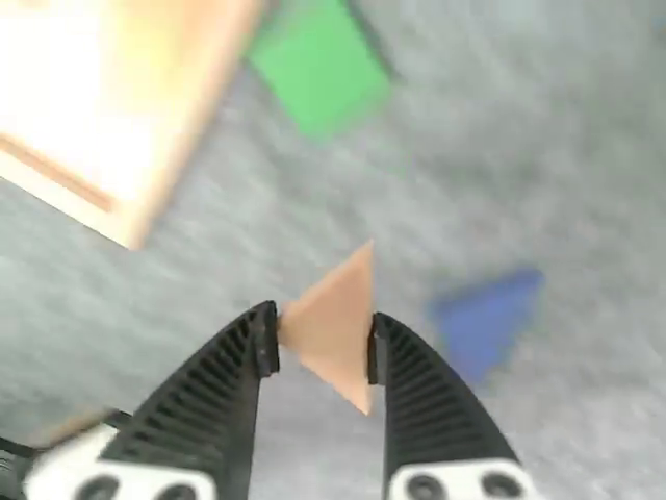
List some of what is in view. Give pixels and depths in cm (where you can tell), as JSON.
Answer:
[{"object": "tray", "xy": [126, 116], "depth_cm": 17.4}, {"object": "tan triangle", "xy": [333, 318]}, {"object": "green square", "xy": [317, 63], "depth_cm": 15.8}]

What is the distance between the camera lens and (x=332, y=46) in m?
0.156

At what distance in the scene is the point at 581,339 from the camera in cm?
21.3

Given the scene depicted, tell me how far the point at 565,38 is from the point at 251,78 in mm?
111

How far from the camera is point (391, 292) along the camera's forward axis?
0.205 metres

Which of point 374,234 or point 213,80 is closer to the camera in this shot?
point 213,80

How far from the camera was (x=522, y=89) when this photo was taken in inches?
6.66

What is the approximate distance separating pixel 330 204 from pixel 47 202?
116 millimetres

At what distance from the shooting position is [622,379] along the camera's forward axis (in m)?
0.222

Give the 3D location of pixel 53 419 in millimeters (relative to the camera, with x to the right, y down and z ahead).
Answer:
(-148, 87, 241)

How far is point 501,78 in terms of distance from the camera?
0.168 metres

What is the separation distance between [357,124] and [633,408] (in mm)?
192

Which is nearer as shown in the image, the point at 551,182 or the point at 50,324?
the point at 551,182

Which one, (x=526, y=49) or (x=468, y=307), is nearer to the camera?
(x=526, y=49)

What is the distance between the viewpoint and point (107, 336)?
0.720ft

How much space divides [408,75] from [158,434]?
13.9cm

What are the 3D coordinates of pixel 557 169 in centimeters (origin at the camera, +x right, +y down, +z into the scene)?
(8.2, -3.1, 18.1)

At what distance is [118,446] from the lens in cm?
8.1
